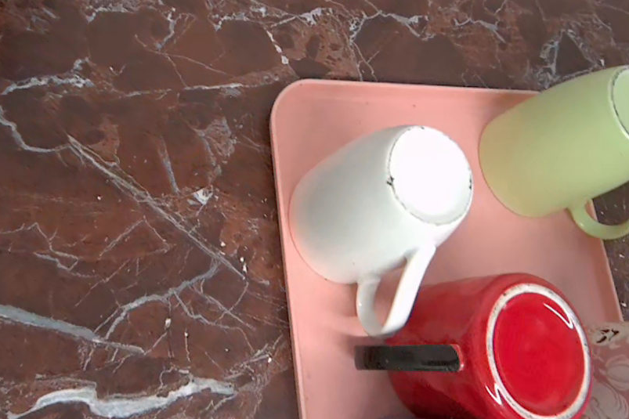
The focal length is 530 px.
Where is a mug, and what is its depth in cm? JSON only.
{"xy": [591, 133], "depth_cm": 34.1}
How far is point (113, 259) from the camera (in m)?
0.324
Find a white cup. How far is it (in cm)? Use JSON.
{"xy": [382, 202], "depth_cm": 27.5}
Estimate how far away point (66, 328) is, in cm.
30.6
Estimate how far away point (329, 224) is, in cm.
31.5
